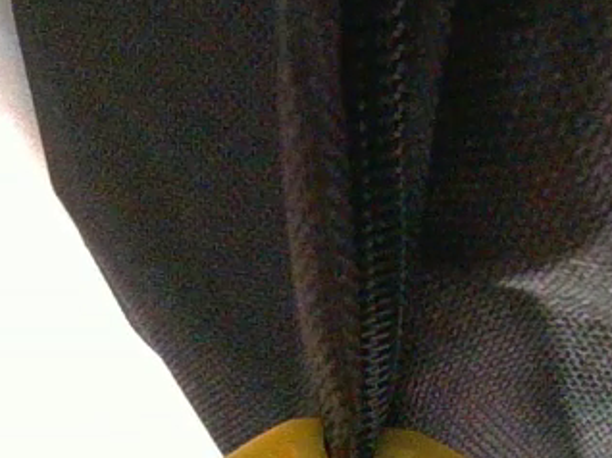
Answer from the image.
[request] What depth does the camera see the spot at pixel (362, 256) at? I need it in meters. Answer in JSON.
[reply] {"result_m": 0.084}
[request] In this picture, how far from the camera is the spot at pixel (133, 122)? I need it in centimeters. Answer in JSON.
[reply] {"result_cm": 12.7}
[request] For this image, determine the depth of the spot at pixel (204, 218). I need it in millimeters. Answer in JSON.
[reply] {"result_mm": 130}
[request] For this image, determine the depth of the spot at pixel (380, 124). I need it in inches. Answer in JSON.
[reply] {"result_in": 3.2}
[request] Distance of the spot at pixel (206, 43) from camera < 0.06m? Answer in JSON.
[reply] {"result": false}
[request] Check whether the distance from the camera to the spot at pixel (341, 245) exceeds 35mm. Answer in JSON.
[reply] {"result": true}
